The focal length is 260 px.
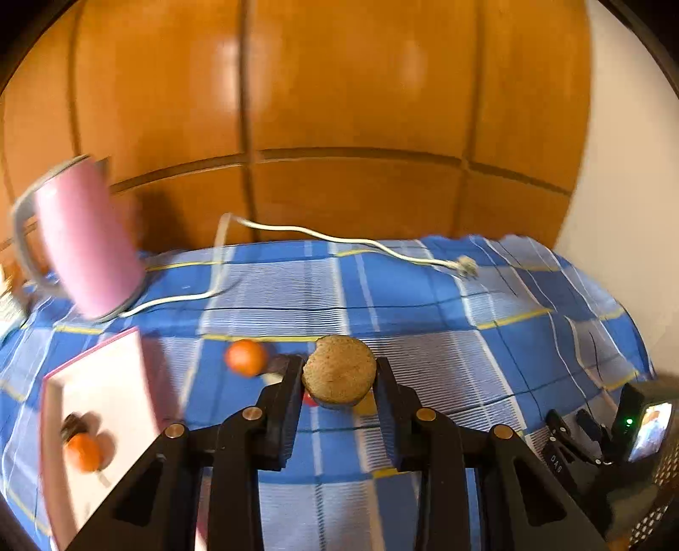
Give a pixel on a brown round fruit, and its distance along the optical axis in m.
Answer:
(339, 369), 0.102 m

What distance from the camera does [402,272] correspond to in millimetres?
362

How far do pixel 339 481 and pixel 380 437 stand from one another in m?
0.054

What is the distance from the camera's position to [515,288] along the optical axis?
0.371m

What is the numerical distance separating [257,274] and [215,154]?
0.697ft

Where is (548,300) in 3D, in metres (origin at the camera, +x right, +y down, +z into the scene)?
(0.377, 0.010, 0.352)

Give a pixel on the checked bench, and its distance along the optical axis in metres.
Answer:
[424, 296], 0.341 metres

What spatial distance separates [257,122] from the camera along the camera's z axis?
0.321m

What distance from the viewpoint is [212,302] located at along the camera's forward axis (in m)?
0.318

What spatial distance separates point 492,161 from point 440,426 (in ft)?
1.675

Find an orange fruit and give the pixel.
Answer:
(83,451)

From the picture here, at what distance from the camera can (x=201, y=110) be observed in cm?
28.8

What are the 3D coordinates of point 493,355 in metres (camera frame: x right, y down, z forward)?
(0.190, 0.074, 0.271)

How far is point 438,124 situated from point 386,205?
17.8 cm

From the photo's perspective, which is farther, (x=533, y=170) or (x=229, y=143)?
(x=533, y=170)

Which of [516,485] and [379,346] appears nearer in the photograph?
[516,485]

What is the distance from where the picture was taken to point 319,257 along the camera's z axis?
1.309 ft

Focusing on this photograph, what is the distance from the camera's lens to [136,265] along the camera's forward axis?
1.020 ft

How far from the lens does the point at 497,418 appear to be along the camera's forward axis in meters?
0.208

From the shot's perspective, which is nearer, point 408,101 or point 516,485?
point 516,485
